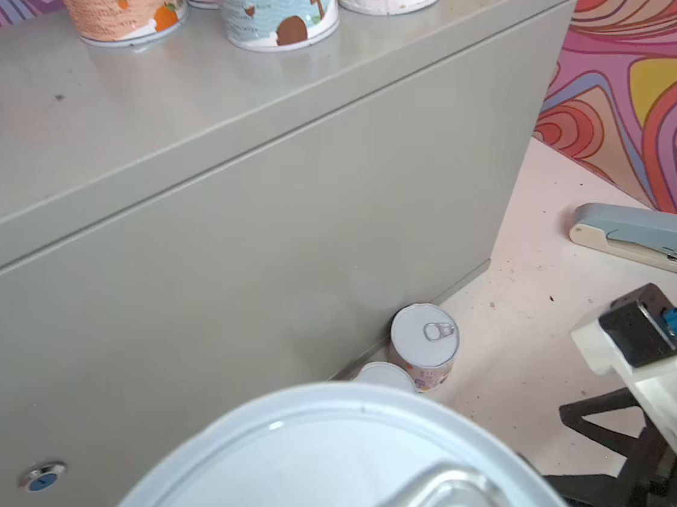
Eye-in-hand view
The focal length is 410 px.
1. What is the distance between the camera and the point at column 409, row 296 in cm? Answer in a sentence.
Measured from the camera, the point at column 409, row 296 is 46.8 cm away.
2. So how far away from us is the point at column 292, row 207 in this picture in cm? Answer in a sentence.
The point at column 292, row 207 has a depth from the camera of 26.2 cm.
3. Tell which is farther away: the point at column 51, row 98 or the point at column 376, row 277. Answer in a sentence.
Comparing the point at column 376, row 277 and the point at column 51, row 98, the more distant object is the point at column 376, row 277.
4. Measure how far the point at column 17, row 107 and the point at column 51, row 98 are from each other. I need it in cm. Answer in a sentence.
A straight line from the point at column 17, row 107 to the point at column 51, row 98 would be 1.7 cm long.
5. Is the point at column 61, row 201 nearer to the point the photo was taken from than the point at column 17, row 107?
Yep
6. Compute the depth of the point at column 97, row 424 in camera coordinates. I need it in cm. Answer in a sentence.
The distance from the camera to the point at column 97, row 424 is 27.8 cm.
